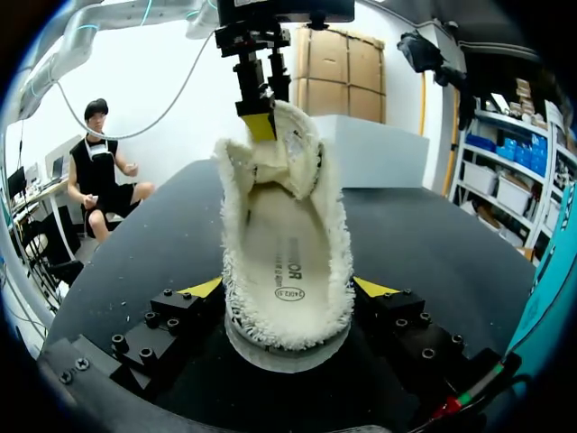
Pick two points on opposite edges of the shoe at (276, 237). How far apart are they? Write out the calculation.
True span: about 6.8 cm
Edges: (224, 240), (348, 233)
Span in pixels = sqrt((348 - 224)^2 + (240 - 233)^2) = 124 px
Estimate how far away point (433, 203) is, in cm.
33.0
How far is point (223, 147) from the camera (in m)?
0.120
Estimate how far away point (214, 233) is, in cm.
20.2
